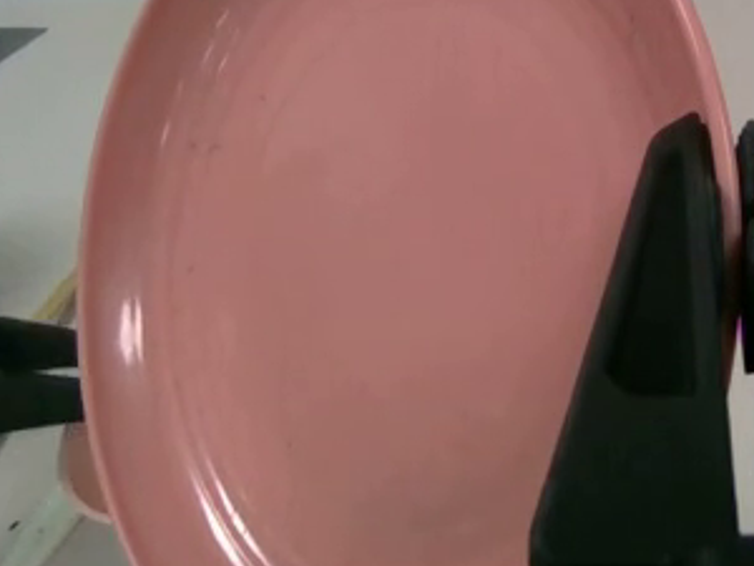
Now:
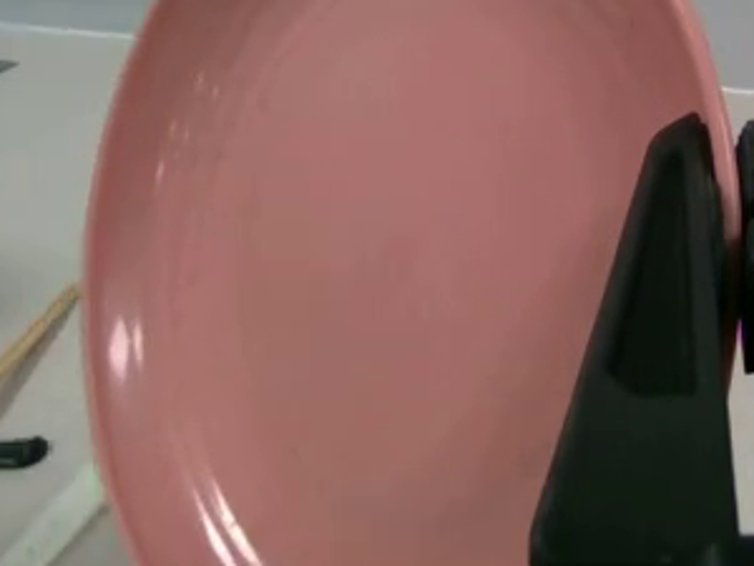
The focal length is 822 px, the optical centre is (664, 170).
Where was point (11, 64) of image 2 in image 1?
[41, 30]
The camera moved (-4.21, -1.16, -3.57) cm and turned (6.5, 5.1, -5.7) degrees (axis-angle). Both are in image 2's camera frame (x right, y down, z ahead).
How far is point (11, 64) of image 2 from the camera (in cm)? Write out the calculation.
Match in image 1: (41, 30)
Lens distortion: too large to triangulate
Estimated depth ≈ 90.6 cm
